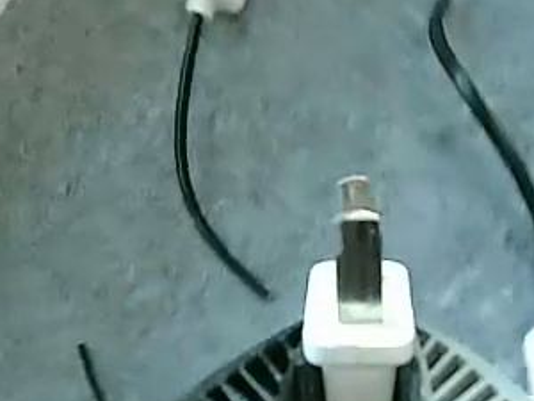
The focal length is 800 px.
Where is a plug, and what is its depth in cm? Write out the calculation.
Location: (360, 332)
Edge pixels: (305, 352), (413, 352)
Size in the image = 413 - 305 = 108 px
True size ≈ 1.6 cm
Distance = focal length · true size / size in the image = 800 · 1.6 / 108 = 11.9 cm
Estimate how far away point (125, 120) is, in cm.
35.4
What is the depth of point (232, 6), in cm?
33.1
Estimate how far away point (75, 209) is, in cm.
35.8
